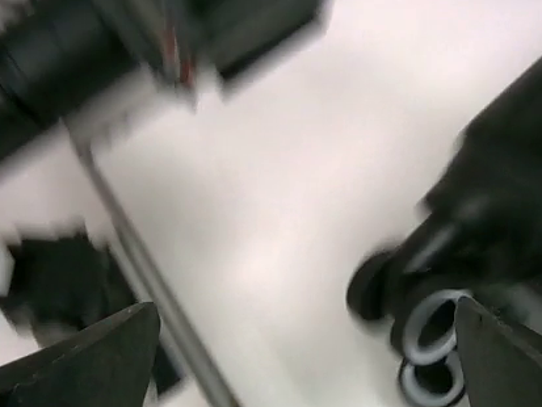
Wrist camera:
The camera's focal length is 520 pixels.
**Check which of point (263, 134) and point (314, 349) is farther from the camera.
1: point (314, 349) 2: point (263, 134)**
2

**Check which of point (16, 318) and point (487, 390) is farther from the camera.
1: point (16, 318) 2: point (487, 390)**
1

**Check which of point (295, 234) and point (389, 78) is farther from the camera.
1: point (295, 234) 2: point (389, 78)**
2

**Please compute the straight-line distance between point (16, 318) and point (253, 189).
1: 8.7 cm 2: 15.9 cm 3: 52.7 cm 4: 28.9 cm**
4

**I want to know how far point (253, 189) is from the camera.
1: 62.0 cm 2: 128.4 cm**
1

